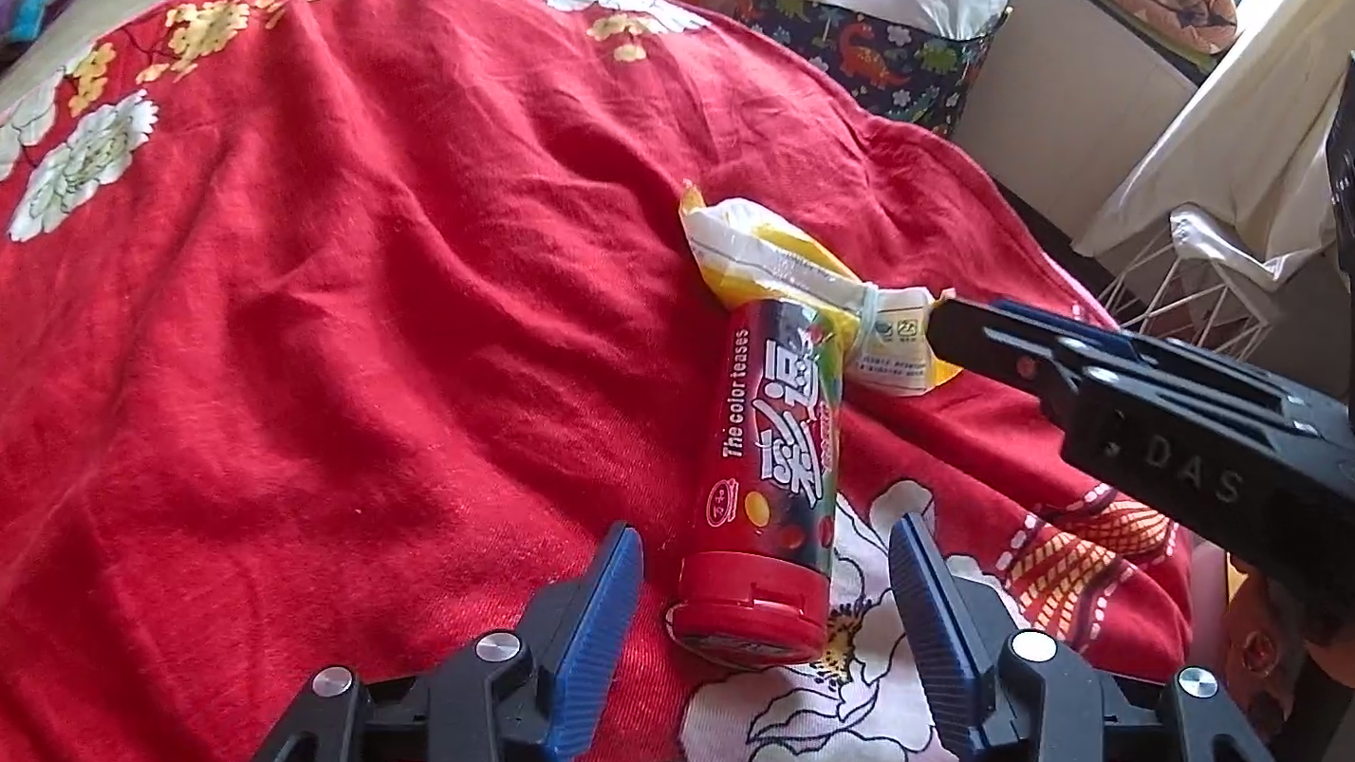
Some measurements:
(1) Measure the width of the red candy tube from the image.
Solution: 31 mm
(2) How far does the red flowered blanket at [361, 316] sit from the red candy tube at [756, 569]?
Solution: 121 mm
